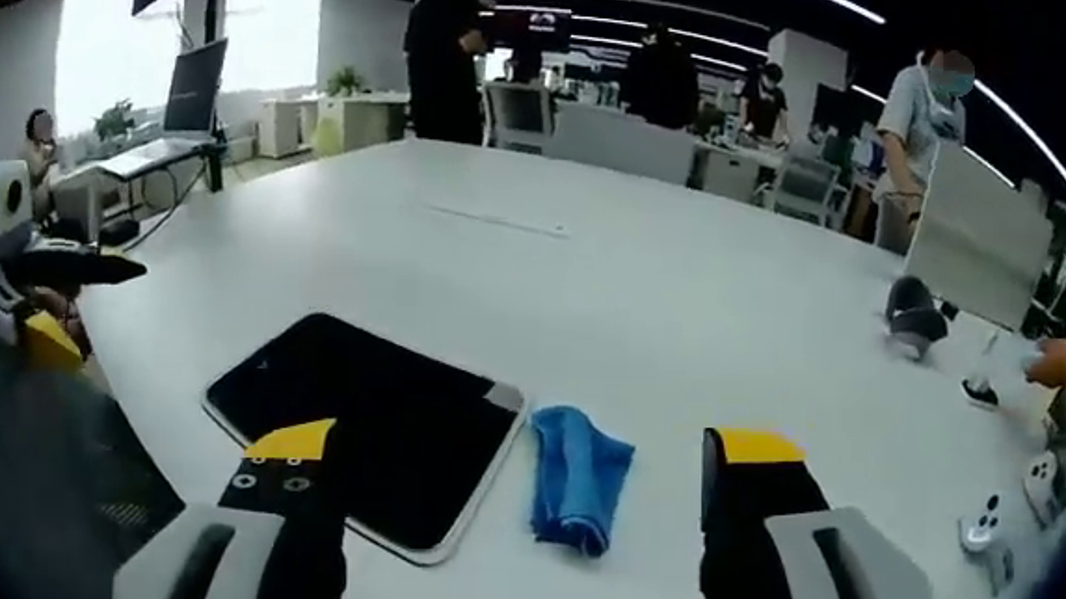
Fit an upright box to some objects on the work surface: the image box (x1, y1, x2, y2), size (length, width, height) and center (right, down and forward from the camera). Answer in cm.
1. blue cloth: [532, 406, 634, 558]; [9.1, 7.3, 3.6]; [2.3, 11.2, 22.9] cm

